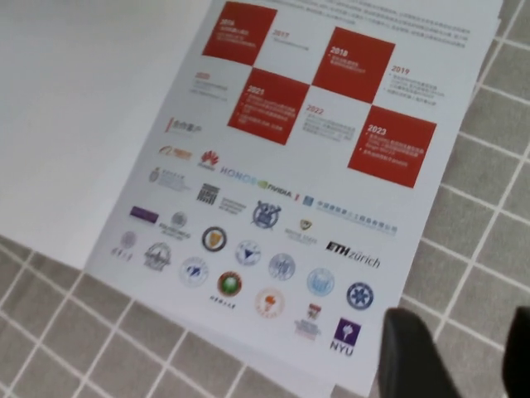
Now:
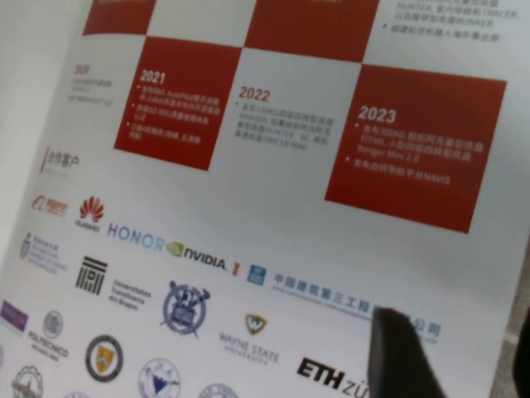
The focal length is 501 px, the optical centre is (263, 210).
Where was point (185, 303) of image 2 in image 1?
[266, 213]
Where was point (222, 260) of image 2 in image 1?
[289, 192]
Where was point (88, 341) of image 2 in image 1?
[204, 229]
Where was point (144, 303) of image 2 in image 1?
[241, 211]
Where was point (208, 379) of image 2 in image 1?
[277, 251]
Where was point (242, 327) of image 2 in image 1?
[298, 226]
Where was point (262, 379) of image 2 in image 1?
[308, 250]
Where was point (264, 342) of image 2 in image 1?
[309, 233]
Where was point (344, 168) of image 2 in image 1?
[358, 153]
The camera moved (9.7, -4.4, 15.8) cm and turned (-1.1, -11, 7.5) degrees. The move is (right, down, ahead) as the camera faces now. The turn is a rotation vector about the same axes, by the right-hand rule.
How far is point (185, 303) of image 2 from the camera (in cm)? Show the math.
In image 1: (266, 213)
Lens distortion: small
Without the rotation = (266, 213) rotated by (1.1, 11, -7.5) degrees = (363, 197)
Shift in x = 363 - 185 = 178 px
Pixels from centre = 363 - 263 = 100 px
Depth = (focal length * move right - pixels from centre * move ahead) / shift = (501 * 9.7 - 100 * 15.8) / 178 = (4859.7 - 1580) / 178 = 3279.7 / 178 = 18.4 cm
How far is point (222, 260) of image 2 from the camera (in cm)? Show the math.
In image 1: (289, 192)
Lens distortion: small
Without the rotation = (289, 192) rotated by (1.1, 11, -7.5) degrees = (384, 172)
Shift in x = 384 - 222 = 162 px
Pixels from centre = 384 - 263 = 121 px
Depth = (focal length * move right - pixels from centre * move ahead) / shift = (501 * 9.7 - 121 * 15.8) / 162 = (4859.7 - 1911.8) / 162 = 2947.9 / 162 = 18.2 cm
